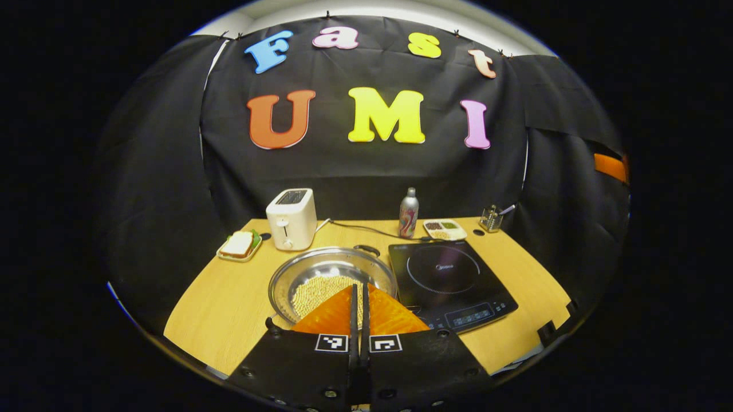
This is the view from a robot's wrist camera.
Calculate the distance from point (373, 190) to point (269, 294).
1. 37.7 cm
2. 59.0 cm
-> 2
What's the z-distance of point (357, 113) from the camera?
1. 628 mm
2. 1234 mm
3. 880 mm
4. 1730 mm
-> 1
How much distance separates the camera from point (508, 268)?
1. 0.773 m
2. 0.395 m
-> 2
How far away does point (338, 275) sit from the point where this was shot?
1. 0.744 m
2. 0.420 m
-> 2
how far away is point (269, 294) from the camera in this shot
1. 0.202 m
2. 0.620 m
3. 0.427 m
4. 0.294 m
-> 4
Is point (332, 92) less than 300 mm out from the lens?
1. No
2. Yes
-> 1
